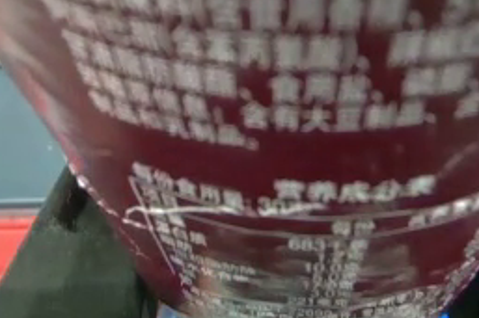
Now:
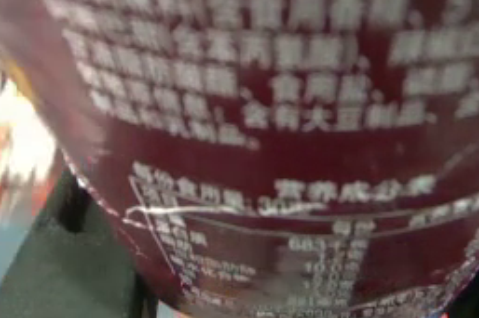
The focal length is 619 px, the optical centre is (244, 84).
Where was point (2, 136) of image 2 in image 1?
out of view
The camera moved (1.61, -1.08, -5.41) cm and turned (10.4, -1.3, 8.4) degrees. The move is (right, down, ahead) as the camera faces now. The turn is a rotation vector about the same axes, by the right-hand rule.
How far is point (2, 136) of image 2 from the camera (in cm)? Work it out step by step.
Match in image 1: out of view, so can't triangulate
Estimated depth ≈ 38.5 cm
